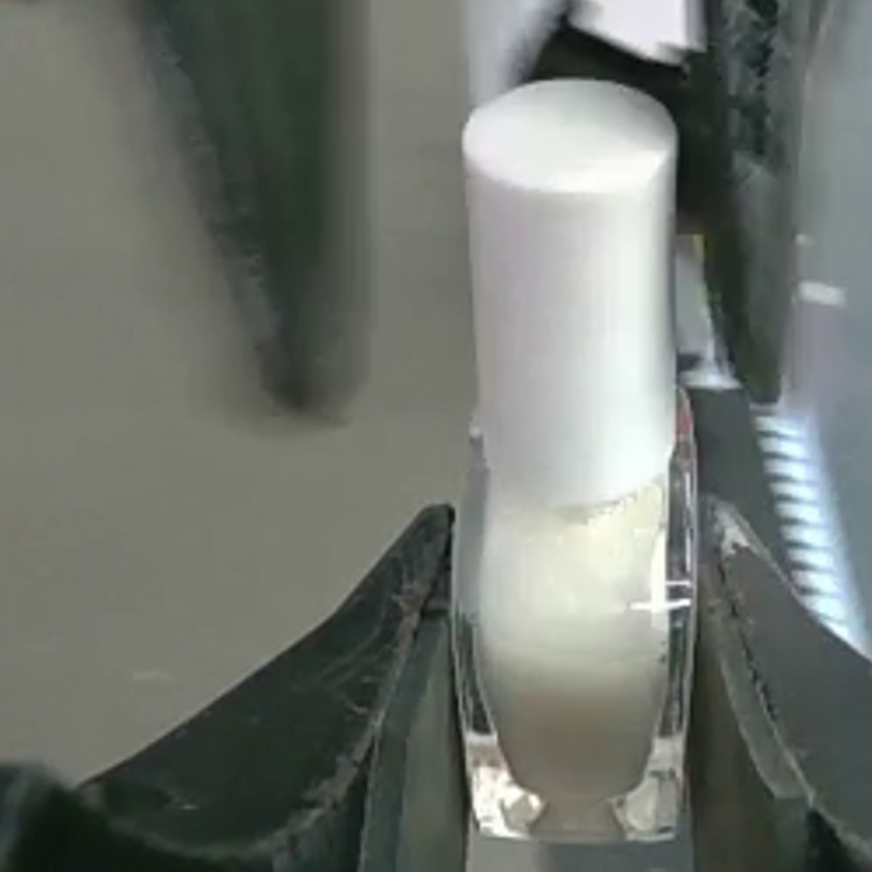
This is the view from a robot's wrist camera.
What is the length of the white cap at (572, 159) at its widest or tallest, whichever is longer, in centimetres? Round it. I make the white cap at (572, 159) about 3 centimetres.
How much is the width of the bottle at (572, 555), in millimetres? Close to 19 millimetres.
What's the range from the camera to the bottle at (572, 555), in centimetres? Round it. It's 11 centimetres away.
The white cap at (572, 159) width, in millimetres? My estimate is 15 millimetres.
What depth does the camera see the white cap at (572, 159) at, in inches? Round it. Close to 4 inches.
